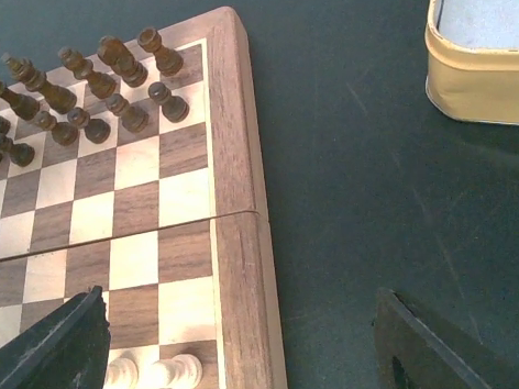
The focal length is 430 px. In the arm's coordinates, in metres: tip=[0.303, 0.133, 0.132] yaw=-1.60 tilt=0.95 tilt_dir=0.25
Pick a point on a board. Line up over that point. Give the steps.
Board: at (152, 215)
Where the gripper would land: (335, 343)
Offset right in the image ~ -0.089 m
Offset up in the image ~ 0.066 m
Image right, in the arm's axes = (cos(yaw), sin(yaw)) = (cos(-1.60), sin(-1.60)) = (-0.029, -1.000)
Image up, in the arm's axes = (-sin(yaw), cos(yaw)) = (1.000, -0.029)
Move = offset right * image right + offset up * image up = -0.089 * (-0.029, -1.000) + 0.066 * (1.000, -0.029) = (0.069, 0.087) m
Goal = tip + move = (0.303, 0.133) + (0.069, 0.087) = (0.372, 0.220) m
Distance to move = sqrt(0.069**2 + 0.087**2) = 0.111 m
Lined up to begin with (within 0.02 m)? 0.111 >= 0.02, so no
